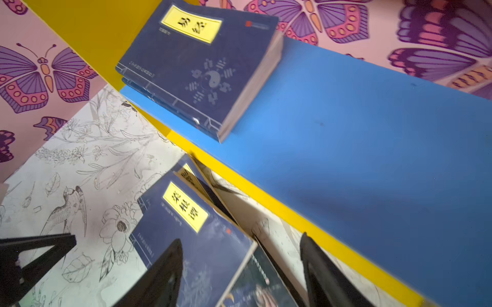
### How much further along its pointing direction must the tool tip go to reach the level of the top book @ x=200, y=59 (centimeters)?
15.9 cm

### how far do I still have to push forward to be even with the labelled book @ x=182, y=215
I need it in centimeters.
14.7 cm

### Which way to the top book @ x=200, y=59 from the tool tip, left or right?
left

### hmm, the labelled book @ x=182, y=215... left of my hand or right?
left

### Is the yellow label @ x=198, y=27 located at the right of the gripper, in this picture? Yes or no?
no

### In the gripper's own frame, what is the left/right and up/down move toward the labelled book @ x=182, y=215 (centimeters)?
left by 9.5 cm, down by 13.2 cm

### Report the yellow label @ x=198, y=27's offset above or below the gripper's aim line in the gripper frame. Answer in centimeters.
up by 11.7 cm

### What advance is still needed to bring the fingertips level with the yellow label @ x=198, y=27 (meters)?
0.187 m

